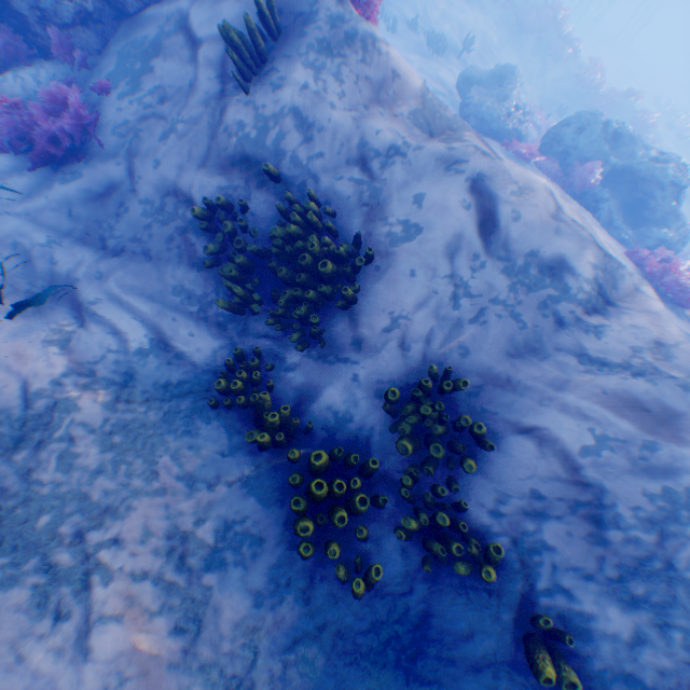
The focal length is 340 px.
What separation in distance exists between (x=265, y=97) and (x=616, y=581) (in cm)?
730

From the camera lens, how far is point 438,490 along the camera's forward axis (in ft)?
12.3

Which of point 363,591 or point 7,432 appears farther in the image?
point 7,432

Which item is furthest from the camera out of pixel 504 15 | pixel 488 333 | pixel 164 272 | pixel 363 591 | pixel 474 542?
pixel 504 15

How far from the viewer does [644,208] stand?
1144 centimetres

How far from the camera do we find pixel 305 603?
360cm

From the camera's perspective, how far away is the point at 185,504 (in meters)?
3.87

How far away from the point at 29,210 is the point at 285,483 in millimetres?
6056

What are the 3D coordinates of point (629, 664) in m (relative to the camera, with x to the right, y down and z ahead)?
(2.56, 2.88, 3.11)

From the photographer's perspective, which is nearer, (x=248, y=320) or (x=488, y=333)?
(x=488, y=333)

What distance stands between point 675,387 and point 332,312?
4.22 metres

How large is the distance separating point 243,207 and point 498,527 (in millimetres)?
5348

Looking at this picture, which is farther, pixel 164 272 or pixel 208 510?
pixel 164 272

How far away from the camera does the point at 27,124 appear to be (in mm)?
5855

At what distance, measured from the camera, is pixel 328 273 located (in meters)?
4.77

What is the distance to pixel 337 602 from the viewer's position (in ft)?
11.8

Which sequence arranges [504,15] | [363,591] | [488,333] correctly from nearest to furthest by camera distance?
1. [363,591]
2. [488,333]
3. [504,15]

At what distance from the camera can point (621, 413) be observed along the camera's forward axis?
389 centimetres

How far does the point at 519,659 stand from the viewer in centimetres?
335

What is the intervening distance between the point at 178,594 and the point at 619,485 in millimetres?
4569

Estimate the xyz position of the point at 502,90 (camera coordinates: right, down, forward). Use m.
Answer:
(5.93, -9.57, 12.95)

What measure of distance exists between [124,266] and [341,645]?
5923 millimetres

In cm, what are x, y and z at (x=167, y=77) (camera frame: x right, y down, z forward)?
(-300, -454, 584)
